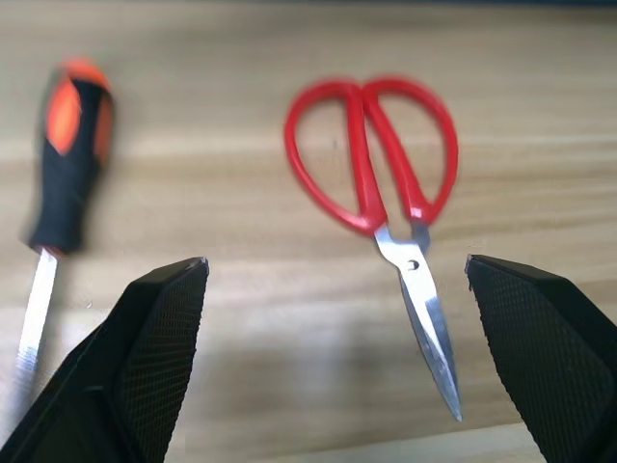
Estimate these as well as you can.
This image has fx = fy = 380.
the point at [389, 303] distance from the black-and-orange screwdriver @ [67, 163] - 15.6 cm
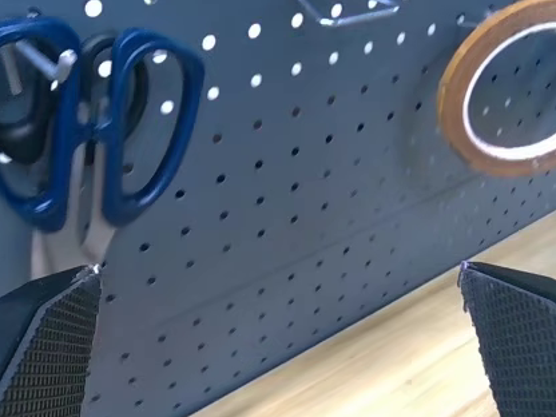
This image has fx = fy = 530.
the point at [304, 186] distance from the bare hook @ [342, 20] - 9.7 cm
